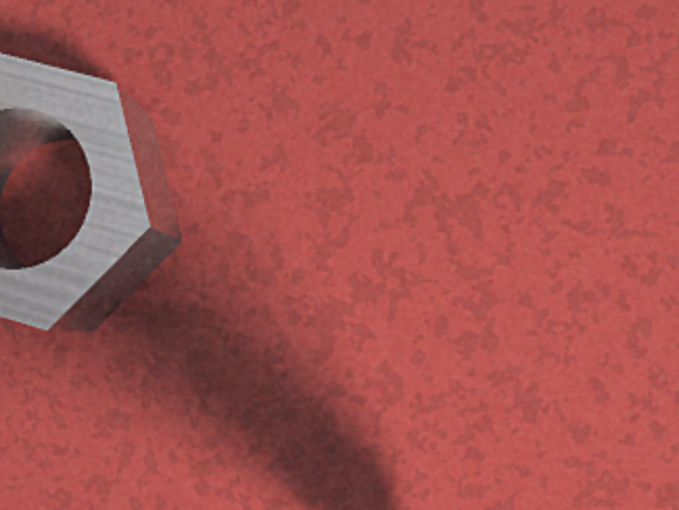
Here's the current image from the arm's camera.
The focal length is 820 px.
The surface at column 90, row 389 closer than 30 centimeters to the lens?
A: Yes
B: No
A
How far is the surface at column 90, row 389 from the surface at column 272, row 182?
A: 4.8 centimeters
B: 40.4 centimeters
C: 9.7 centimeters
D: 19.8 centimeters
A
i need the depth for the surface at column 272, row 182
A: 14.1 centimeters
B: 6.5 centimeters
A
